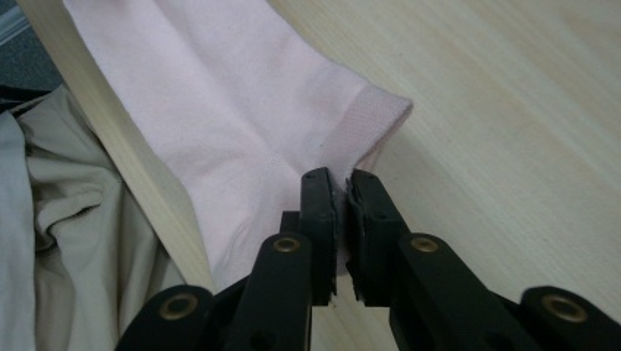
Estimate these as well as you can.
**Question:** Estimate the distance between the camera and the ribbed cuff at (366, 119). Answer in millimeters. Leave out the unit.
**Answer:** 98

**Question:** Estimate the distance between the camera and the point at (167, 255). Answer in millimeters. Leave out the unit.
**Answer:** 214

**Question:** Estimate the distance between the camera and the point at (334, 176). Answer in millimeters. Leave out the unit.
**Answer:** 97

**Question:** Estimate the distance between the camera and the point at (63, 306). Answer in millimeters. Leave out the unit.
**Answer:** 211

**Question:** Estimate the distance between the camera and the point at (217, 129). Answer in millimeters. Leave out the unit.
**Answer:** 121

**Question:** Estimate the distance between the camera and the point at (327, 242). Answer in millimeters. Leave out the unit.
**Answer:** 75

